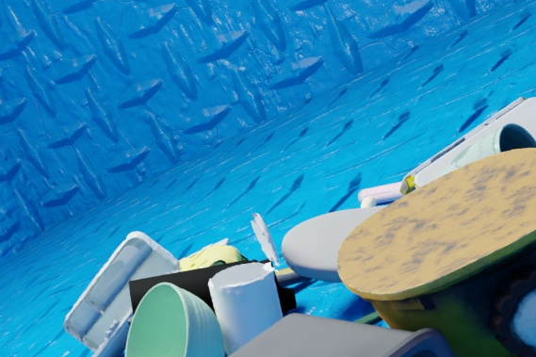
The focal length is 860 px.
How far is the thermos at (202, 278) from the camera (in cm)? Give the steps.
Opposite edges: (128, 285), (293, 290)
Physical size parallel to the image plane ~ 20.5 cm
Size in the image = sqrt((293 - 128)**2 + (290 - 285)**2) = 165 px
Depth = focal length * physical size / size in the image = 860 * 20.5 / 165 = 106.8 cm
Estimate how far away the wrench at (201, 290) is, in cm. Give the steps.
Opposite edges: (128, 285), (293, 291)
Physical size parallel to the image plane ~ 22.2 cm
Size in the image = sqrt((293 - 128)**2 + (291 - 285)**2) = 165 px
Depth = focal length * physical size / size in the image = 860 * 22.2 / 165 = 115.7 cm
